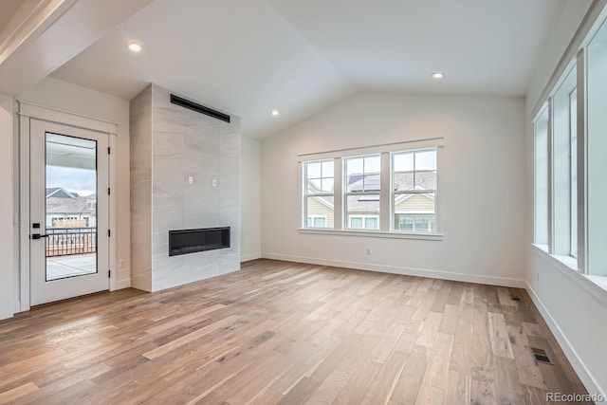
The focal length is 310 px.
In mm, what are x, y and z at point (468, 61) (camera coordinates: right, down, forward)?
(1990, -1709, 3699)

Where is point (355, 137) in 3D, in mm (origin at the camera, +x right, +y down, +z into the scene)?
(1014, -1284, 6000)

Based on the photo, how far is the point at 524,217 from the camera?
14.7 feet

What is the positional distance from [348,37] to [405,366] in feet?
11.7

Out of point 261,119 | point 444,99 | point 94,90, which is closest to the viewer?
point 94,90

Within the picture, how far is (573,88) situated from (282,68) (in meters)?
3.51

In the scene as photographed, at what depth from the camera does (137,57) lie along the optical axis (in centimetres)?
374

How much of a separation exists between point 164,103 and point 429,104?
4254 mm

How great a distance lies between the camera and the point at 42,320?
10.7 ft

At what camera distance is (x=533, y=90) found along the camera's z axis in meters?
3.81

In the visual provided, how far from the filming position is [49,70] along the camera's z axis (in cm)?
281

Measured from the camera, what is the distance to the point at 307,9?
3342 mm

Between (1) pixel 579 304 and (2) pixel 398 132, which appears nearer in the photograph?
(1) pixel 579 304

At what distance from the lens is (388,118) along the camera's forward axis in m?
5.62

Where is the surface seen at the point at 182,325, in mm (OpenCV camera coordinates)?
(-1219, 1243, 3084)

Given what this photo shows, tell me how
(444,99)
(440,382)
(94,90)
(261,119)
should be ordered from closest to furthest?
(440,382) → (94,90) → (444,99) → (261,119)

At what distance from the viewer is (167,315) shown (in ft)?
11.1

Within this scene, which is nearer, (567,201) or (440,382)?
(440,382)

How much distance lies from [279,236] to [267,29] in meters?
4.34

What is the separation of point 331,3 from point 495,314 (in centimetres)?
378

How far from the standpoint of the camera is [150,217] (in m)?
4.32

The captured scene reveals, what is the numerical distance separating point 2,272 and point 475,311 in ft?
17.2

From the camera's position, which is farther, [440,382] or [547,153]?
[547,153]
